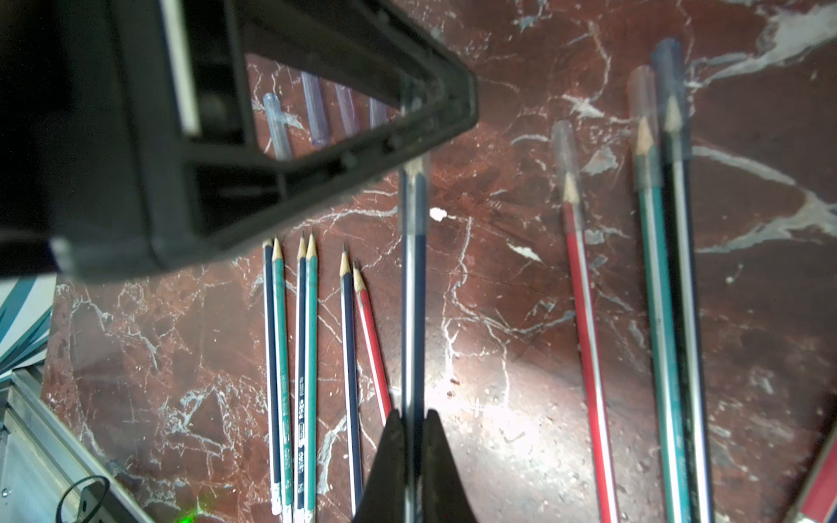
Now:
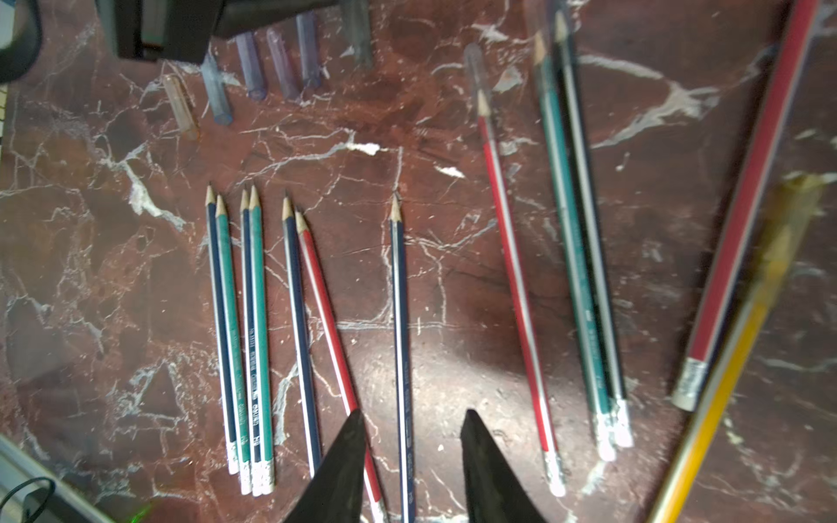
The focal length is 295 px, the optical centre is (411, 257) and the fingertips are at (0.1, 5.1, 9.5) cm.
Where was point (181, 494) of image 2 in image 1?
[223, 518]
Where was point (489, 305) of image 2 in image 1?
[558, 402]
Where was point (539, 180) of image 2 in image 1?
[628, 278]
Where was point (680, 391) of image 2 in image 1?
out of view
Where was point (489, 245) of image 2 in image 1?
[563, 338]
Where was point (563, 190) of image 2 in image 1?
[659, 297]
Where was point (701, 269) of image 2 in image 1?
[824, 412]
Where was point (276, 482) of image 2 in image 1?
out of view
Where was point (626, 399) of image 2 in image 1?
out of view
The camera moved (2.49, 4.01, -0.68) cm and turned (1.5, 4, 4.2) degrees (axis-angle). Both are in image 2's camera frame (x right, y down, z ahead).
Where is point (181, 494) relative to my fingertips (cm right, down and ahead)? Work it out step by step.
Same point in image 1: (223, 518)
Lens distortion: small
Without the rotation = (223, 518) rotated by (-1.5, -4, -4.2) degrees = (209, 560)
Shift in y = 560 - 494 = 66 px
Pixels from centre = 560 - 257 = 303 px
Depth = (focal length * move down - pixels from centre * move ahead) / shift = (295 * 4.01 - 303 * (-0.68)) / 66 = (1182.95 - (-206.04)) / 66 = 1388.99 / 66 = 21.0 cm
Right of the camera ~ -16.4 cm
Down from the camera ~ 15.8 cm
Offset = (right, down, depth) - fingertips = (-16.4, 15.8, 21.0) - (0.1, 5.1, 9.5) = (-16.5, 10.7, 11.5) cm
Is that point where the fingertips would close? no
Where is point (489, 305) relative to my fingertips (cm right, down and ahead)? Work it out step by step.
Same point in image 1: (558, 402)
Lens distortion: small
Without the rotation = (558, 402) rotated by (-1.5, -4, -4.2) degrees = (545, 396)
Shift in y = 396 - 305 = 91 px
Pixels from centre = 396 - 257 = 139 px
Depth = (focal length * move down - pixels from centre * move ahead) / shift = (295 * 4.01 - 139 * (-0.68)) / 91 = (1182.95 - (-94.52)) / 91 = 1277.47 / 91 = 14.0 cm
Right of the camera ~ 3.7 cm
Down from the camera ~ 2.1 cm
Offset = (right, down, depth) - fingertips = (3.7, 2.1, 14.0) - (0.1, 5.1, 9.5) = (3.6, -3.0, 4.5) cm
Is that point where the fingertips would close? no
